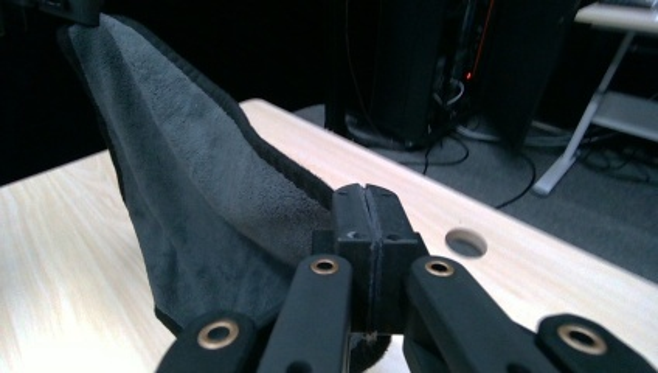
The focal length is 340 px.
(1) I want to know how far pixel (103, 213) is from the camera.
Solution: 45.6 cm
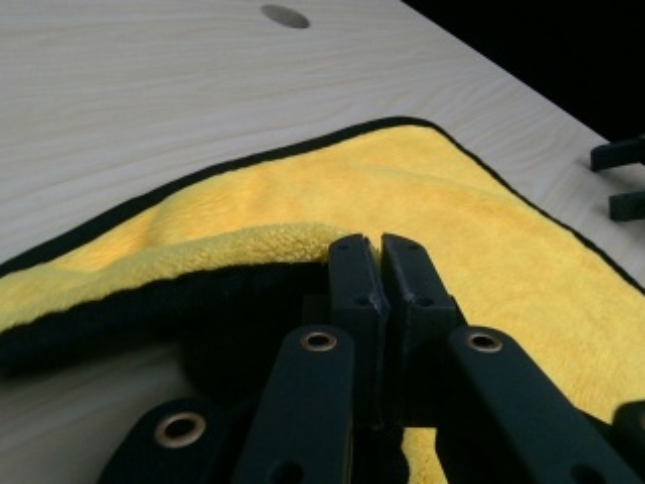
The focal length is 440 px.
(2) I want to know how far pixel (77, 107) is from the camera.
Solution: 24.6 cm
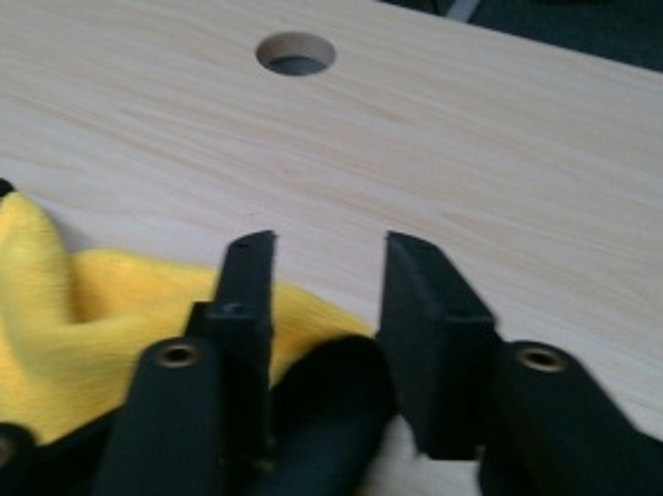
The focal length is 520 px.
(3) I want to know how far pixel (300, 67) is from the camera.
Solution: 32.0 cm
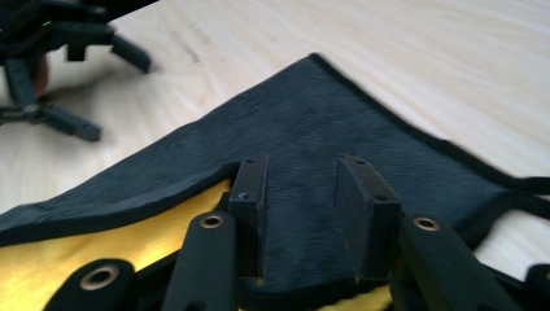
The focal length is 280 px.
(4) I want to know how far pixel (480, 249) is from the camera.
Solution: 14.8 cm
